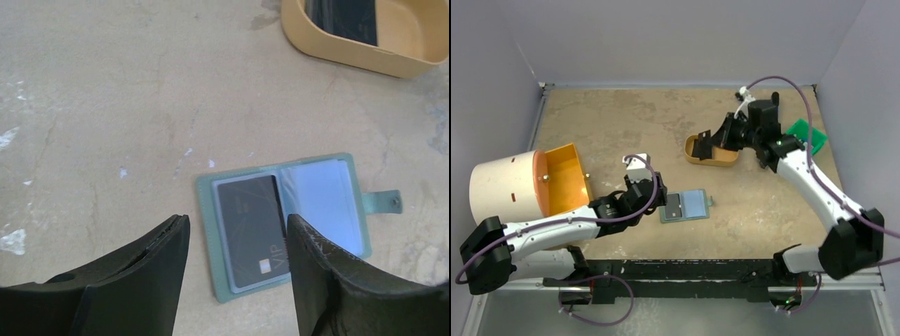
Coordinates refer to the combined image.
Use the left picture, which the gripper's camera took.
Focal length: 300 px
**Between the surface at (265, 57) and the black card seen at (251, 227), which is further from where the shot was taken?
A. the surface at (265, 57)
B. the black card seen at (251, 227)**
A.

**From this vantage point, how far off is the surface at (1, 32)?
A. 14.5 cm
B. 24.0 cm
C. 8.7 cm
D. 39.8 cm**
B.

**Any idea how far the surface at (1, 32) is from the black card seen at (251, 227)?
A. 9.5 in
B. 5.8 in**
A.

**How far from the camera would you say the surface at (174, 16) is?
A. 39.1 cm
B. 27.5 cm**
B.

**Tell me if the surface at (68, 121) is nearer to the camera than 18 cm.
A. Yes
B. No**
B.

